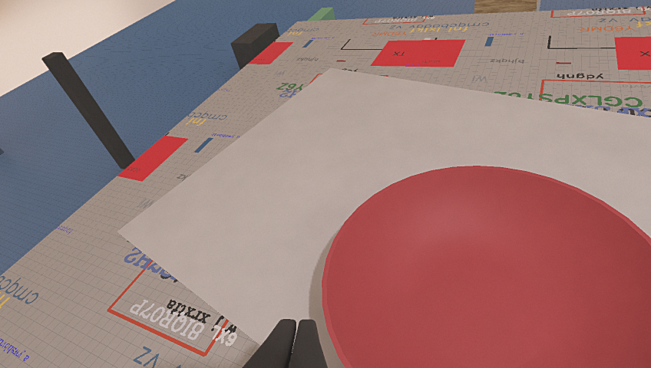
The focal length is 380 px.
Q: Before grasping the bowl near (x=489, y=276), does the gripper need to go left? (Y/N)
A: N.
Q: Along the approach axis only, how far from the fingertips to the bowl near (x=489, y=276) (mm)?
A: 122
